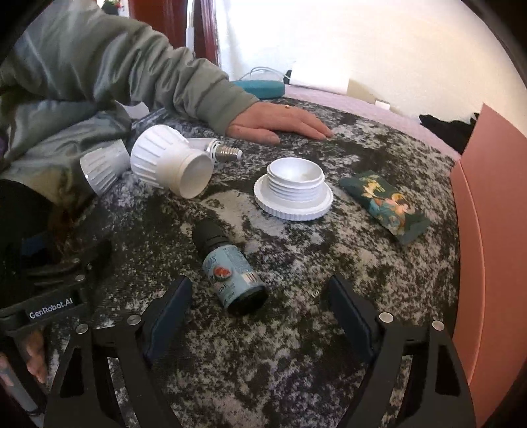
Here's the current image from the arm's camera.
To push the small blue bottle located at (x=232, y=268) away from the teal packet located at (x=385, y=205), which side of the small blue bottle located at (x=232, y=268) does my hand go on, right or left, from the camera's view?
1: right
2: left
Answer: 1: right
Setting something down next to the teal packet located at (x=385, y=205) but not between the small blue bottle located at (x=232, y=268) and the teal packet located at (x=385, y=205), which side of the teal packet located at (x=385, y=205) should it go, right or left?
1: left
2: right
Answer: 2: right
